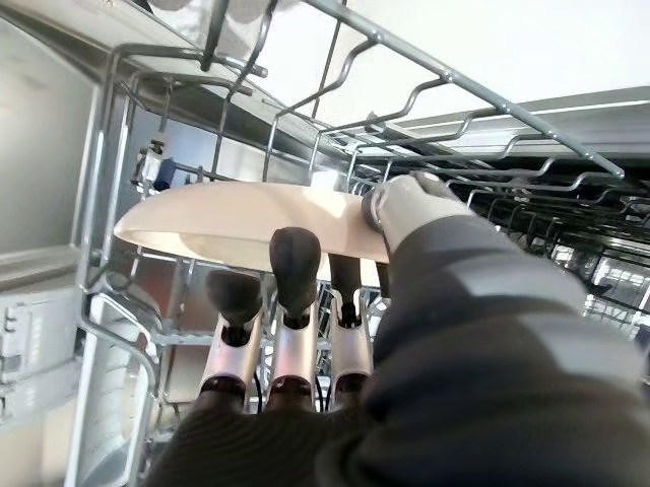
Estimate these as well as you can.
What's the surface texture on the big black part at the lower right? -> ridged, with thick rounded folds
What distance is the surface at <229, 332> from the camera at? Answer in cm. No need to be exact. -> About 11cm.
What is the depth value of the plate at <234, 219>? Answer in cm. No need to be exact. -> About 12cm.
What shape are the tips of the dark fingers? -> rounded, bulb-like
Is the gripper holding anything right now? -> Yes, it's gripping a pale cream dish that looks like a plate or shallow bowl.
